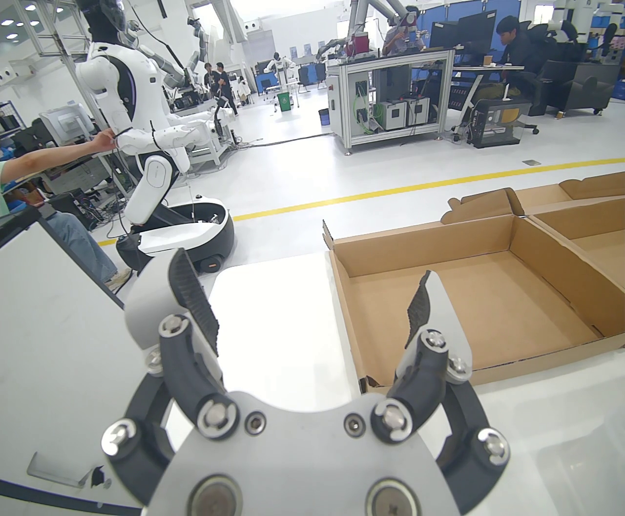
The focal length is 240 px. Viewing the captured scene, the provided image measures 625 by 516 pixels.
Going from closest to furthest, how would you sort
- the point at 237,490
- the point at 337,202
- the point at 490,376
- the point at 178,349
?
1. the point at 237,490
2. the point at 178,349
3. the point at 490,376
4. the point at 337,202

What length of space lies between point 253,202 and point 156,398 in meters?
2.392

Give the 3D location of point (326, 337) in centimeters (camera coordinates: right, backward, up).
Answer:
(3.3, -35.1, -11.4)

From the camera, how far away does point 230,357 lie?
0.344 metres

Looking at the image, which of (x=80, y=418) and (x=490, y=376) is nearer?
(x=490, y=376)

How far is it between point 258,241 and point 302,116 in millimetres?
3980

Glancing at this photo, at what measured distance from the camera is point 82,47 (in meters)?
2.943

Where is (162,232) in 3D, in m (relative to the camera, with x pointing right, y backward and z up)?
(-0.895, -1.445, 0.184)

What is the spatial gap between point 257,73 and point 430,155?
18.086 ft

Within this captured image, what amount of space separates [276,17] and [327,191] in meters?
5.094

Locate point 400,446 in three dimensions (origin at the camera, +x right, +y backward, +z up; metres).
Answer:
(0.023, -0.054, -0.045)

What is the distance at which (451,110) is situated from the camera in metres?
2.981

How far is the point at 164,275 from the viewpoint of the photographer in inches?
3.59

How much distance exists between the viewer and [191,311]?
94mm

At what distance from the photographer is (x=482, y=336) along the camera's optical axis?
292 millimetres

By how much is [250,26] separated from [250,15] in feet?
0.664

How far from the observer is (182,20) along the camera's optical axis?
11.961 ft

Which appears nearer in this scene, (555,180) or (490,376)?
(490,376)

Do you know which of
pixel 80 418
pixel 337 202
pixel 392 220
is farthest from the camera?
pixel 337 202

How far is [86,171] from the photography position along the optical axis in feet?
9.522

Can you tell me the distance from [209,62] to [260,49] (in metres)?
2.232

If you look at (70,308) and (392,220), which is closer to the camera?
(70,308)

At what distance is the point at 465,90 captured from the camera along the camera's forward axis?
98.88 inches
